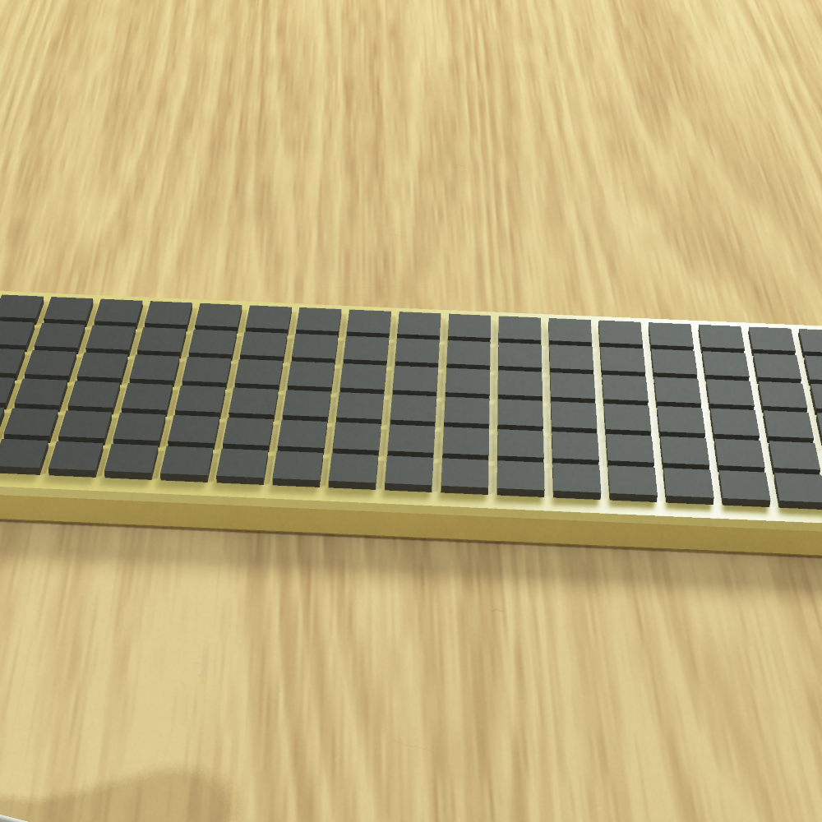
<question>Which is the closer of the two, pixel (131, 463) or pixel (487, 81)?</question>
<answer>pixel (131, 463)</answer>
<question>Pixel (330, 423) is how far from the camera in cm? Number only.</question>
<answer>74.7</answer>
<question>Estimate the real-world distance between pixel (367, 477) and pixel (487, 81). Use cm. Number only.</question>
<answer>35.3</answer>
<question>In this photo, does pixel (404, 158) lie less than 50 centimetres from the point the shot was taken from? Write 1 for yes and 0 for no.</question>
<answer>0</answer>
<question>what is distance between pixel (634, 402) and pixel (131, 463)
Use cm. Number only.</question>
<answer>18.1</answer>
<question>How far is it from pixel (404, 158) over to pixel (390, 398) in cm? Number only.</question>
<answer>21.5</answer>
